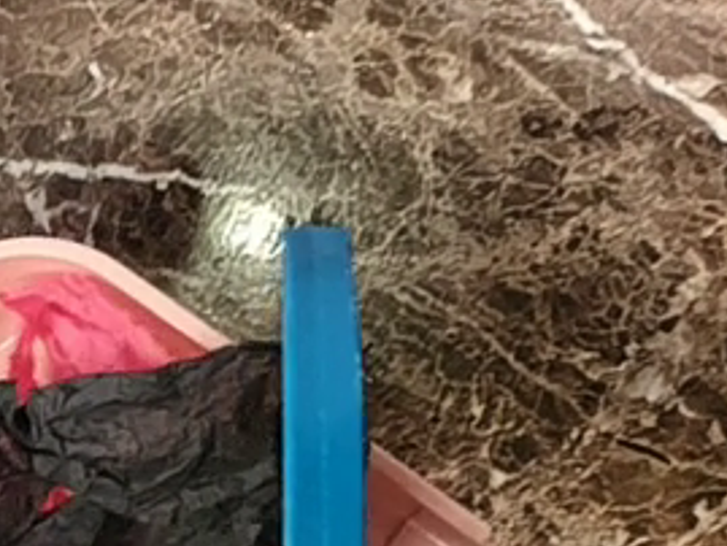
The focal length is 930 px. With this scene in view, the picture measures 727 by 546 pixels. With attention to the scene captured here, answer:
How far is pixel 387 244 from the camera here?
0.288m

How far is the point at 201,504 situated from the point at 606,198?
166 mm

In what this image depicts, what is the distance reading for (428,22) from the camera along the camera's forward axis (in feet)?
0.997

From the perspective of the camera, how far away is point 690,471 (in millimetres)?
249

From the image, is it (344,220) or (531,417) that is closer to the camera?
(531,417)

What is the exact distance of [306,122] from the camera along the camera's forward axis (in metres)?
0.306

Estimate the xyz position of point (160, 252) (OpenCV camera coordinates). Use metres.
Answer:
(-0.068, -0.007, 0.307)

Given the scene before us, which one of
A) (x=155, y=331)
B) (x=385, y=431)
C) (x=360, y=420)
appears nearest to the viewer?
(x=360, y=420)

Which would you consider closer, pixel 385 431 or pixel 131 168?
pixel 385 431

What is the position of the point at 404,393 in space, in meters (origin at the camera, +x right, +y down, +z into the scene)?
(0.012, 0.036, 0.275)

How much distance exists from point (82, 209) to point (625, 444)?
0.199 metres

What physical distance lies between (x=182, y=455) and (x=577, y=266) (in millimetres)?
151

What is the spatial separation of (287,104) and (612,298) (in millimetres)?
124

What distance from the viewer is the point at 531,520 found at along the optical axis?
0.843ft

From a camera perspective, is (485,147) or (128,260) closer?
(485,147)

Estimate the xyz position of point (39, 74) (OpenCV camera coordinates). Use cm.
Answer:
(-12.4, -8.0, 34.0)

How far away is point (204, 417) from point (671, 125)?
0.183 metres

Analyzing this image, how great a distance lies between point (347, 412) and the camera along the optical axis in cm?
9.0

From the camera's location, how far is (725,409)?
251 millimetres

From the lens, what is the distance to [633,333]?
10.35 inches

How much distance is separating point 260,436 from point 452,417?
120 mm

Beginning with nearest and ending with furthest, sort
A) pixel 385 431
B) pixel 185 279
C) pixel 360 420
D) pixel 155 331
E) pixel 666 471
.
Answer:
pixel 360 420 < pixel 155 331 < pixel 666 471 < pixel 385 431 < pixel 185 279

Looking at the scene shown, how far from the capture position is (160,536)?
0.162m
